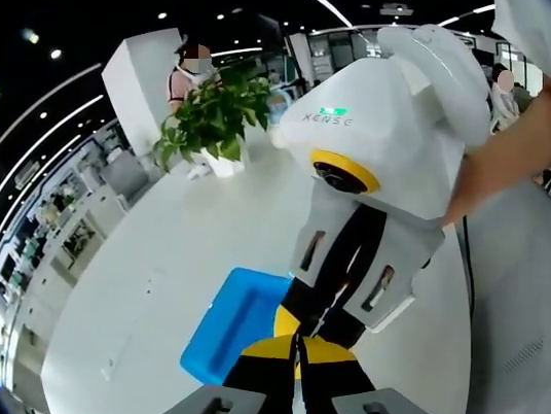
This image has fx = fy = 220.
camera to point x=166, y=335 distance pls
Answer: Roughly 31.4 centimetres
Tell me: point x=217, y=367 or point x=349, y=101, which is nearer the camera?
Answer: Point x=349, y=101
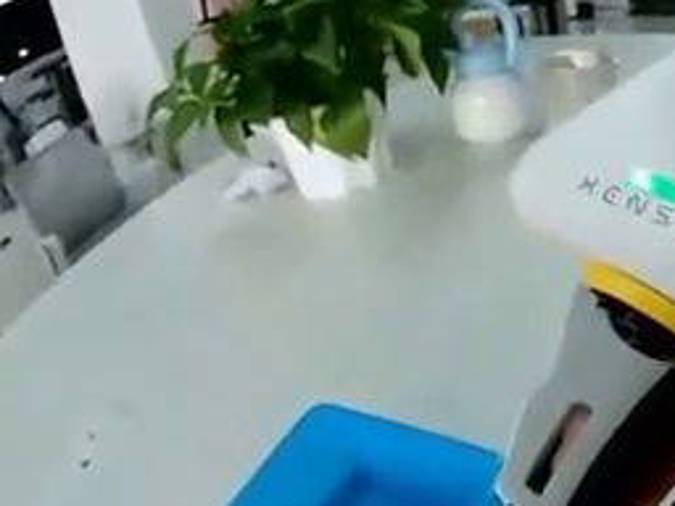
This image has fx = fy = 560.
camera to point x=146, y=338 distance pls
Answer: Roughly 59.4 centimetres
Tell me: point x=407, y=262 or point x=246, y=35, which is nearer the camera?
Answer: Point x=407, y=262
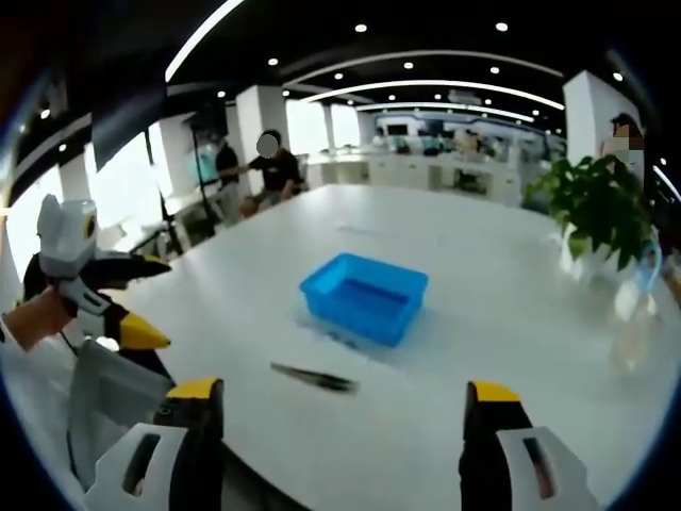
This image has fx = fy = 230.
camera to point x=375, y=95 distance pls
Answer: Roughly 416.5 centimetres
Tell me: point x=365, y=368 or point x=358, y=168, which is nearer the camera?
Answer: Point x=365, y=368
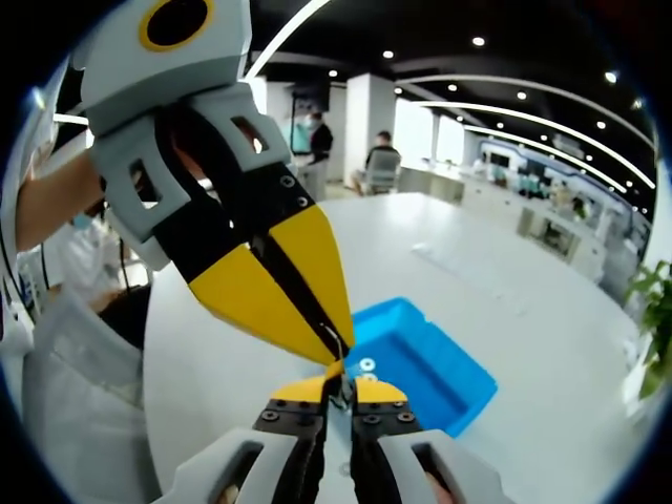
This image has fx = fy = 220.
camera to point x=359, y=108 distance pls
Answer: Roughly 285.9 centimetres
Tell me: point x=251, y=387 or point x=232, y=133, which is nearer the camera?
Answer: Point x=232, y=133
